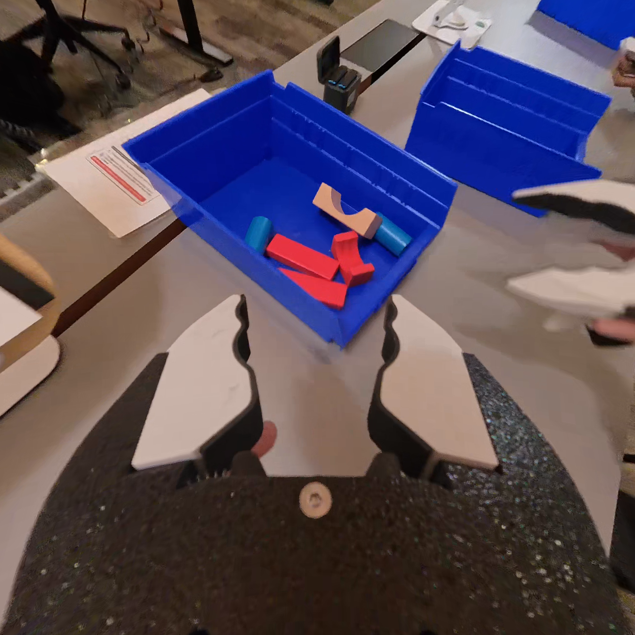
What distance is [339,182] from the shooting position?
1.240ft

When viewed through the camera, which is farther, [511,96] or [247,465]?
[511,96]

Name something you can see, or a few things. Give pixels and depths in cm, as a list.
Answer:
- paper sheet (113, 185): 37.0 cm
- red arch block (352, 263): 34.4 cm
- black case (338, 87): 47.4 cm
- blue bin (220, 178): 37.3 cm
- wooden arch block (345, 218): 34.0 cm

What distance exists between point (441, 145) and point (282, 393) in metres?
0.47

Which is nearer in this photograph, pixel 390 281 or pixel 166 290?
pixel 390 281

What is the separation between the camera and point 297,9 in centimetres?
209.0

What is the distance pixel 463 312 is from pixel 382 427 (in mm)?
327

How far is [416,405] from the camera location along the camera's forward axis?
71 mm

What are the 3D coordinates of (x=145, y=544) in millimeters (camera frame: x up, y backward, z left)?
(-37, -44, 28)

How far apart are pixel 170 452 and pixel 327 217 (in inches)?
14.58

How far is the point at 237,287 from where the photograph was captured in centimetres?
33.0

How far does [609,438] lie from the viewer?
299 mm

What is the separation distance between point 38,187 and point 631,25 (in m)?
2.16

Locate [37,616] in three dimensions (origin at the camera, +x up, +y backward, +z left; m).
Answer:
(-0.045, -0.040, 0.042)

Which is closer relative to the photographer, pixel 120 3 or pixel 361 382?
pixel 361 382

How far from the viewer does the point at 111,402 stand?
267 millimetres

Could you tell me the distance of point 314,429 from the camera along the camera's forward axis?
0.28m

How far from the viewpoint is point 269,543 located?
4.4 cm
